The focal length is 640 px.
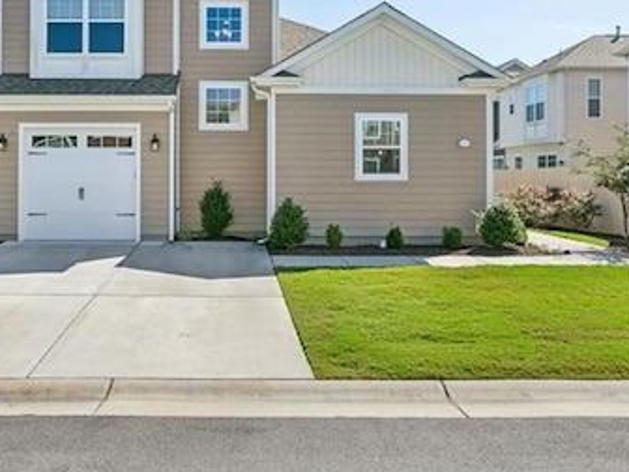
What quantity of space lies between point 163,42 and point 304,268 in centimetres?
765

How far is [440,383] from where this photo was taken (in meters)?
6.11

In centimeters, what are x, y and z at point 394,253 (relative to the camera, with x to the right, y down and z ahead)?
(159, 34, 1365)

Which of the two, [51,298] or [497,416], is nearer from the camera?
[497,416]

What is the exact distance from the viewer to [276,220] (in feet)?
45.4

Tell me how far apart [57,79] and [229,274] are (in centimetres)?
755

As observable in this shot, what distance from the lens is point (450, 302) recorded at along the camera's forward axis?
29.4 feet

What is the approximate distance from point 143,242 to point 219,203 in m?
2.11

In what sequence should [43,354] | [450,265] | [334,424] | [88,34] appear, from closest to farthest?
1. [334,424]
2. [43,354]
3. [450,265]
4. [88,34]

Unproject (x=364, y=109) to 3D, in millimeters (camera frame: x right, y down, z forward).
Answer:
(1098, -2882, 14562)

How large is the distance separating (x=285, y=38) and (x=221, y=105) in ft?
11.8

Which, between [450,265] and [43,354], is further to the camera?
[450,265]

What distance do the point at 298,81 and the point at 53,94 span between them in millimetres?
5644

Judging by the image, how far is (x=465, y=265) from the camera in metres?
12.3

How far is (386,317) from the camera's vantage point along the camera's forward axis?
26.5ft

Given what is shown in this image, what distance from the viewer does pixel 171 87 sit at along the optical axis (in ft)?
48.0

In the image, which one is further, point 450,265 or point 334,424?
point 450,265

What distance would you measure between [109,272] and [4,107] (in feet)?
19.4

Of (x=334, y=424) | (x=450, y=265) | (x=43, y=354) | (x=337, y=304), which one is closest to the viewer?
(x=334, y=424)

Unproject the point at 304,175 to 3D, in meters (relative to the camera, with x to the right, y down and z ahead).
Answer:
(-0.26, -1.39, 14.47)

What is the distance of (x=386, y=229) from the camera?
48.8 feet

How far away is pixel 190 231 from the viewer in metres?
15.6

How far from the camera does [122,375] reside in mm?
5940
